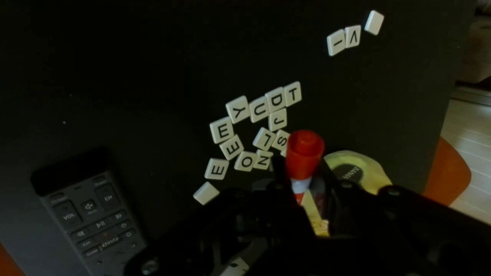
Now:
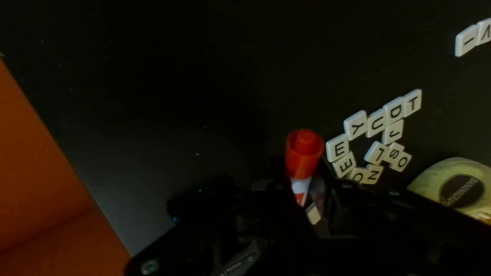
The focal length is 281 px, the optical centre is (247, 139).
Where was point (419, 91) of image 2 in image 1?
[297, 83]
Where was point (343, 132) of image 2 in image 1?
[226, 114]
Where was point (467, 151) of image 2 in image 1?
[356, 146]
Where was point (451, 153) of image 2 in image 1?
[341, 146]
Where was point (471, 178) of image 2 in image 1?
[354, 167]
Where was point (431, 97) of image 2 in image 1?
[310, 90]
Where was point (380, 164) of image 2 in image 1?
[269, 150]
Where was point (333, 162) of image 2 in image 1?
[219, 144]
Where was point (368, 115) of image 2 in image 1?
[249, 101]
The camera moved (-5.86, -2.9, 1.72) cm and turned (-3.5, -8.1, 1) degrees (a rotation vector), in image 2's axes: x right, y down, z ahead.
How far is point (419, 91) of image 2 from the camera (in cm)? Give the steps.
Match in image 1: (297, 83)
Lens distortion: small
With the camera's turn undone = (297, 83) rotated by (3.5, 8.1, -1) degrees = (339, 61)
Shift in x = 339 - 419 = -80 px
Pixels from centre = 339 - 247 = 92 px
Depth = (focal length * move right - pixels from centre * move ahead) / shift = (281 * (-5.86) - 92 * 1.72) / (-80) = (-1646.66 - 158.24) / (-80) = -1804.9 / (-80) = 22.6 cm
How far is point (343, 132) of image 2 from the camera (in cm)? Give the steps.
Match in image 1: (226, 114)
Lens distortion: small
With the camera's turn undone = (226, 114) rotated by (3.5, 8.1, -1) degrees = (265, 97)
Shift in x = 265 - 343 = -78 px
Pixels from centre = 265 - 247 = 18 px
Depth = (focal length * move right - pixels from centre * move ahead) / shift = (281 * (-5.86) - 18 * 1.72) / (-78) = (-1646.66 - 30.96) / (-78) = -1677.62 / (-78) = 21.5 cm
